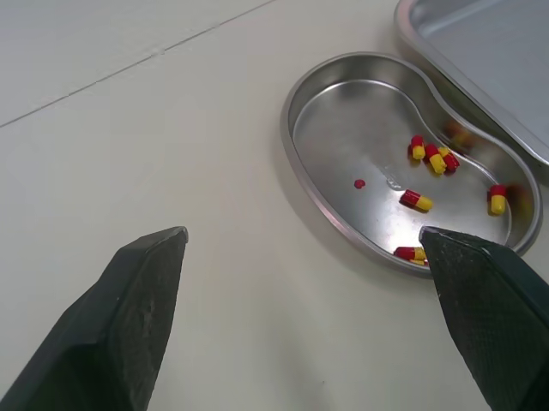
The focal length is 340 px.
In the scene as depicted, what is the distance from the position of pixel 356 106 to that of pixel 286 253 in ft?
0.419

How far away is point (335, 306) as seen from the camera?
0.627 ft

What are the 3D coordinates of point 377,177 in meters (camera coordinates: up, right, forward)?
(0.019, 0.067, 0.232)

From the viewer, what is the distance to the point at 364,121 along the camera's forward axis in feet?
0.824

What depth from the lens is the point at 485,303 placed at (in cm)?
7.1

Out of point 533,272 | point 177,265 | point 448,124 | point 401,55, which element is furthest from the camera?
point 401,55

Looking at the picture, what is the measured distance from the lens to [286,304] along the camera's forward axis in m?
0.195

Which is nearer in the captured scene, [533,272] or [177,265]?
[533,272]

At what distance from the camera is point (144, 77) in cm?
30.3

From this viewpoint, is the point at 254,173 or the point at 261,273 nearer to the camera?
the point at 261,273

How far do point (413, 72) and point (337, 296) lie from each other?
16.9 cm

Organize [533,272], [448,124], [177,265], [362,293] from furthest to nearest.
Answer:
1. [448,124]
2. [362,293]
3. [177,265]
4. [533,272]

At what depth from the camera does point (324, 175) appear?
235 mm

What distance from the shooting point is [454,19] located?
29.6 cm

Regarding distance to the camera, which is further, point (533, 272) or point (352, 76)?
point (352, 76)

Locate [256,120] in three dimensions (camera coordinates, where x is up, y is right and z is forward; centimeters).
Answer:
(6.6, -1.8, 26.1)

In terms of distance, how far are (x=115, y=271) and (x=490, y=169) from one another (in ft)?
0.748

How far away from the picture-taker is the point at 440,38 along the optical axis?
28.7cm

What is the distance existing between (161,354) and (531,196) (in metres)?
0.207

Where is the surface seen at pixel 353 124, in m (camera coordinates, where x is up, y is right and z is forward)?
(0.060, 0.055, 0.251)

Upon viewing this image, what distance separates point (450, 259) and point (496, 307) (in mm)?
19

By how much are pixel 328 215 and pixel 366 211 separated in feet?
0.119

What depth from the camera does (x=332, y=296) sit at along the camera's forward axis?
0.639 ft
